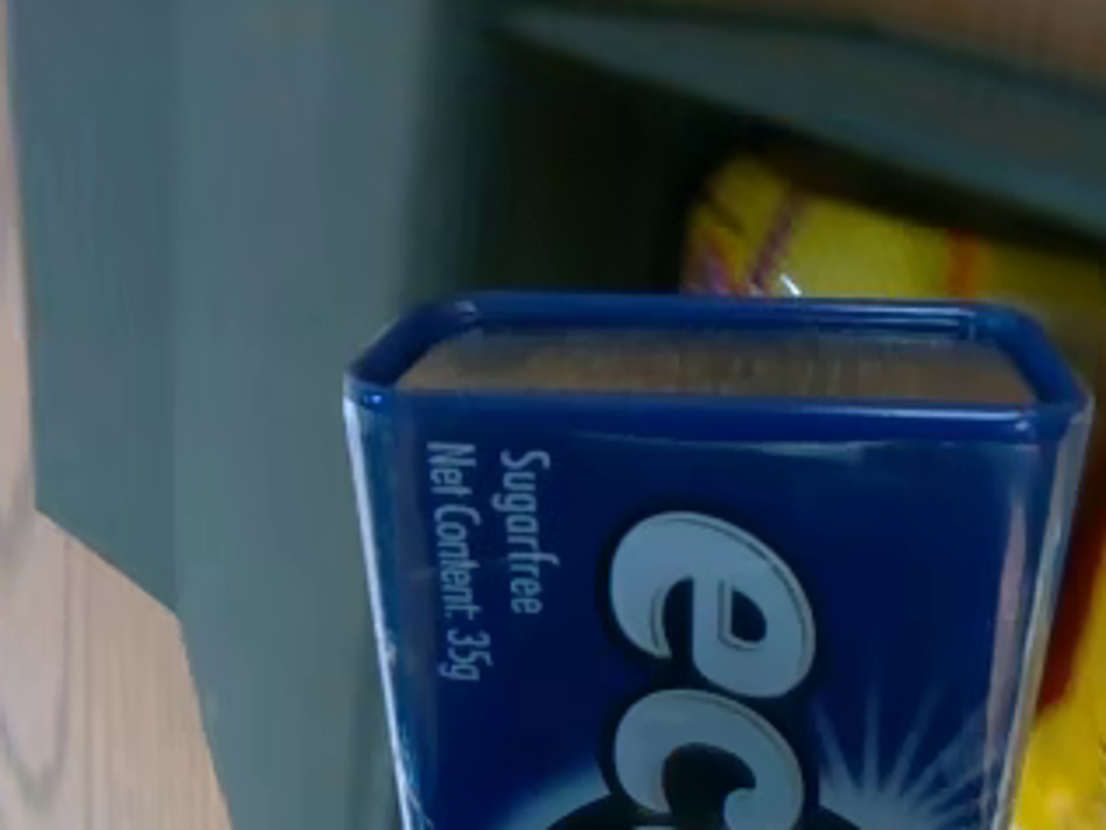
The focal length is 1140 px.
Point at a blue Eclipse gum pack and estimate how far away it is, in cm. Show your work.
Pixel: (715, 499)
Edges: (393, 723), (1023, 723)
Apparent size = 1023 - 393 = 630 px
True size ~ 3.6 cm
Distance from the camera = focal length * true size / apparent size = 1140 * 3.6 / 630 = 6.5 cm
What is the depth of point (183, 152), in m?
0.269
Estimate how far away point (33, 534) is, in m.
0.375
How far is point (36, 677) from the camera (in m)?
0.405
